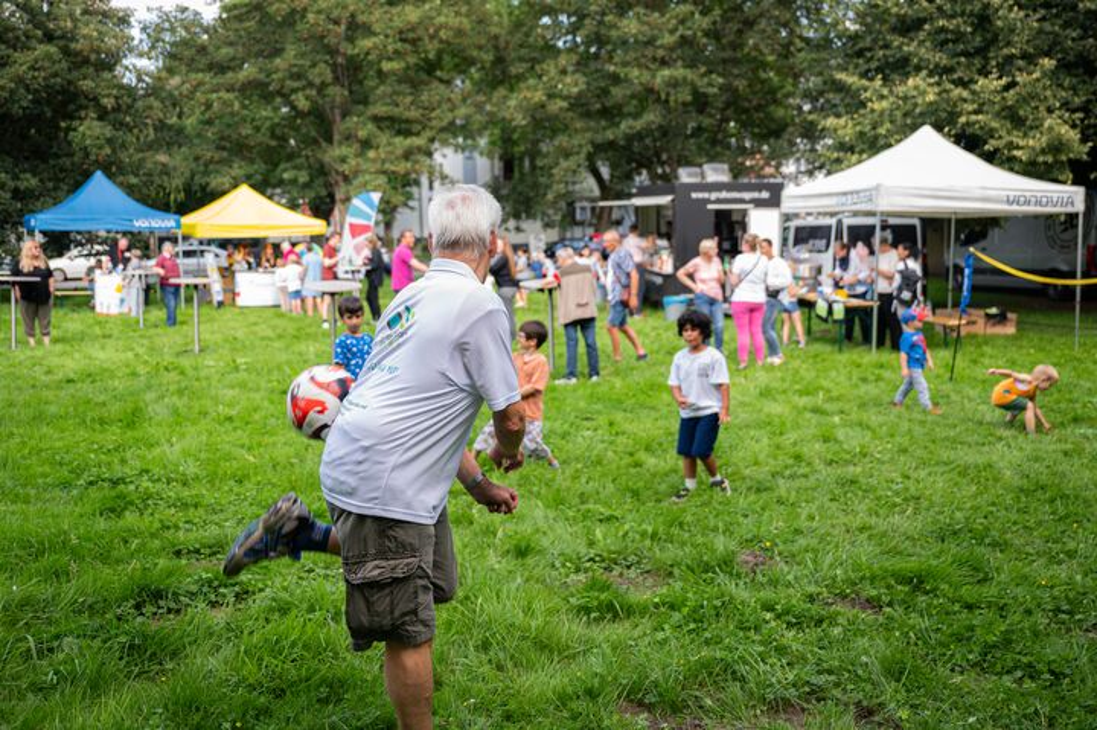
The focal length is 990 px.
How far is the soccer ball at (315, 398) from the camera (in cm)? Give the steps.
Edges: (337, 365), (300, 434)
Actual span ≈ 33.7 cm
Span in the image = √((337 − 300)² + (434 − 365)²) = 78 px
Distance from the camera = focal length × actual span / span in the image = 990 × 33.7 / 78 = 427.7 cm
